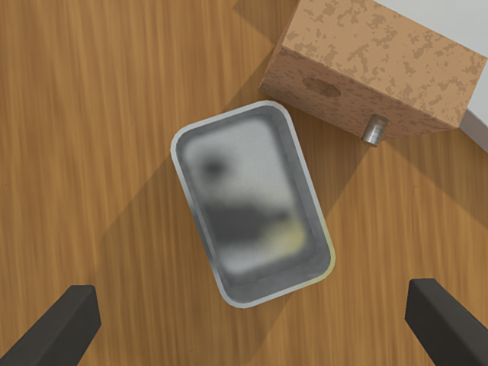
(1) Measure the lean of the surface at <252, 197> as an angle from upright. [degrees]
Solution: 90
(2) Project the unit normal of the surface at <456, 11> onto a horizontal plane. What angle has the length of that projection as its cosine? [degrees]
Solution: 90
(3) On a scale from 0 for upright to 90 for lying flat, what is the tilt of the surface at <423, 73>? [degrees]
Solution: 90
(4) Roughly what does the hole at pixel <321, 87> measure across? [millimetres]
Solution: 17
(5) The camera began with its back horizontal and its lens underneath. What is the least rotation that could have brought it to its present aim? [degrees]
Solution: 6
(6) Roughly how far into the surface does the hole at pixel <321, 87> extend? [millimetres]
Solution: 5
